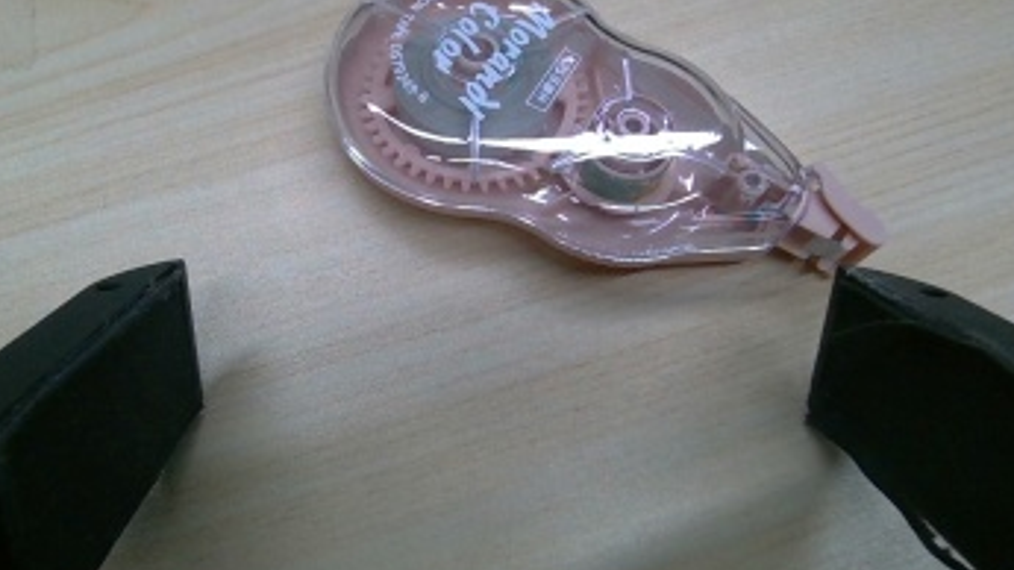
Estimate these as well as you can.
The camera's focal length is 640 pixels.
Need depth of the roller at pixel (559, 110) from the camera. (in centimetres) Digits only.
10.5
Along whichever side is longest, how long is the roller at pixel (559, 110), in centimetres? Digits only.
9.3
